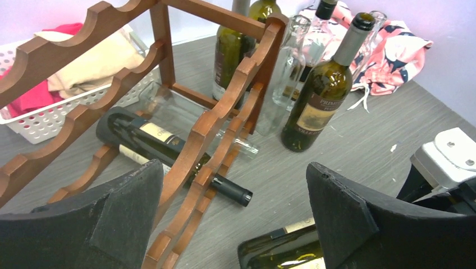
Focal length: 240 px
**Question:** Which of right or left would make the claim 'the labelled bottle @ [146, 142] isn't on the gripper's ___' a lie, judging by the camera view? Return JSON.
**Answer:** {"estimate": "left"}

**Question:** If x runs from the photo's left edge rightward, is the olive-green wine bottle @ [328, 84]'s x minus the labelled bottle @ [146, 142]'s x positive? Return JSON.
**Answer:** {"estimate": "yes"}

